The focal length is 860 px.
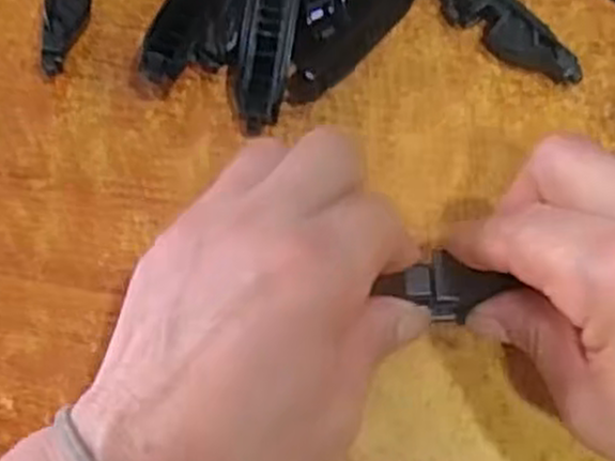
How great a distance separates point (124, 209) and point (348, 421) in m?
0.121

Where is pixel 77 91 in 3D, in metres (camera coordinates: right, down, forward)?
(-0.092, -0.055, 0.342)

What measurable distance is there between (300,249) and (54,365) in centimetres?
11.3

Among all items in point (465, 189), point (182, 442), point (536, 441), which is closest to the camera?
point (182, 442)

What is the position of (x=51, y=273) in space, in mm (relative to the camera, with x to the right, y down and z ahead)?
(-91, 15, 308)

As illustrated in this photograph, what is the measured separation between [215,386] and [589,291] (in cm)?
10.2

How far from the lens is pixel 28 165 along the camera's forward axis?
1.061 ft

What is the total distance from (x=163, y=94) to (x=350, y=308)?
5.73 inches

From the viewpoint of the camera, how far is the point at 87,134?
13.07 inches

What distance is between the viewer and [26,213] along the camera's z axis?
1.029ft

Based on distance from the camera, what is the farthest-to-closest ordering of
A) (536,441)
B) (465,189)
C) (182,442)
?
(465,189) → (536,441) → (182,442)

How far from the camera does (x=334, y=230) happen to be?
24.6 cm

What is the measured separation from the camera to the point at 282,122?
0.340 metres

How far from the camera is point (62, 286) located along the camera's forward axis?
0.307 metres

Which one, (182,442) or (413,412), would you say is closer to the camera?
(182,442)

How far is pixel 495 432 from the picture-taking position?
0.293 m

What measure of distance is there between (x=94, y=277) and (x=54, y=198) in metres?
0.035

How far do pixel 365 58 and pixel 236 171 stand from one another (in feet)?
0.363

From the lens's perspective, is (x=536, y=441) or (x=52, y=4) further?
(x=52, y=4)

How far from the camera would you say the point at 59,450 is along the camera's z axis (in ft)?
0.775

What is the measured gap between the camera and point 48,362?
296 millimetres

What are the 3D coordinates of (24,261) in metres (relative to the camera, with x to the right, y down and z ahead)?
(-0.101, 0.011, 0.308)
